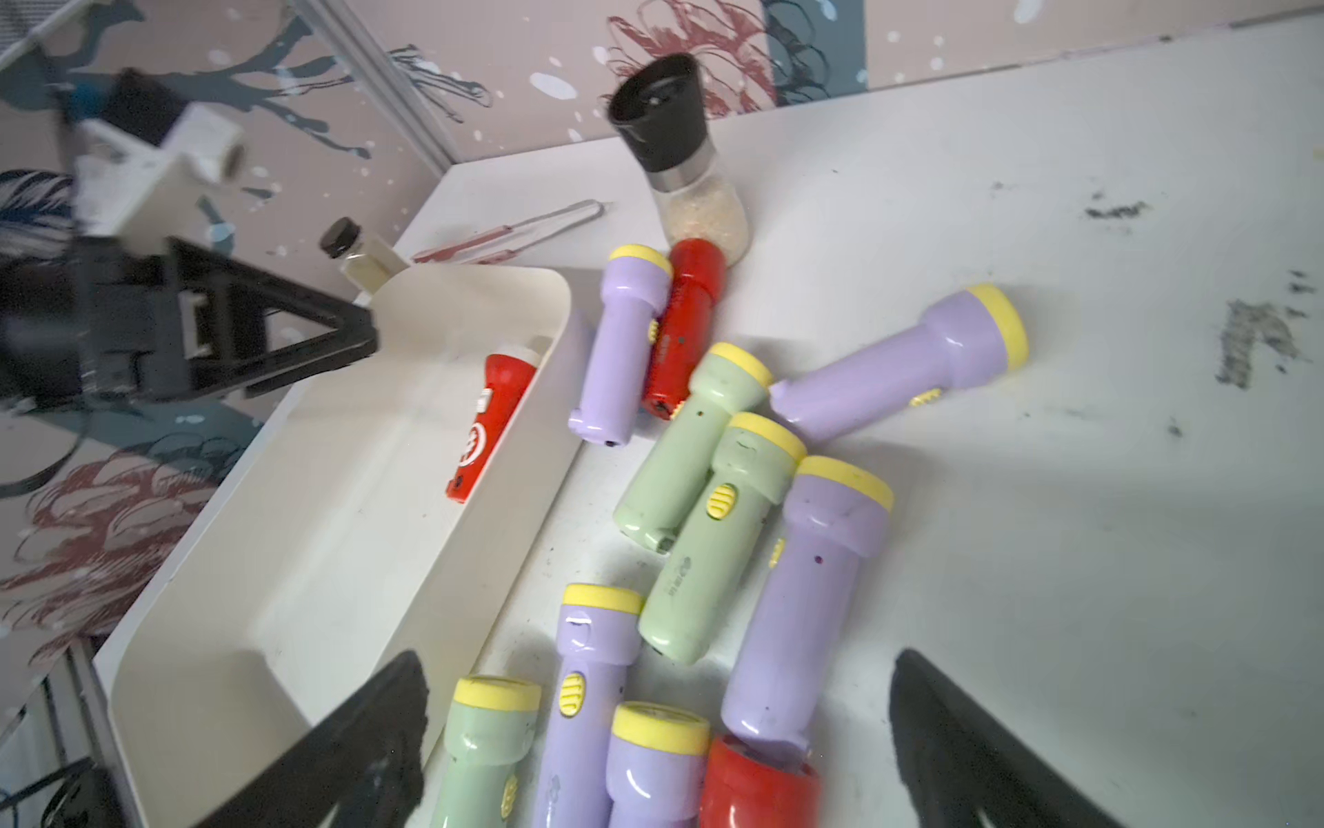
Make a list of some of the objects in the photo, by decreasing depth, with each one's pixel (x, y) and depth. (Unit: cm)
metal tongs: [500, 243]; 52.5 cm
glass spice jar: [365, 258]; 48.2 cm
white plastic bin: [343, 550]; 39.9 cm
red flashlight: [508, 375]; 34.6 cm
red flashlight: [684, 332]; 30.8 cm
purple flashlight: [636, 288]; 29.9 cm
pepper grinder: [658, 112]; 27.3 cm
green flashlight: [728, 381]; 26.8 cm
green flashlight: [755, 461]; 23.7 cm
green flashlight: [489, 727]; 23.1 cm
purple flashlight: [598, 639]; 22.8 cm
purple flashlight: [973, 336]; 22.4 cm
purple flashlight: [836, 513]; 20.9 cm
purple flashlight: [657, 753]; 19.3 cm

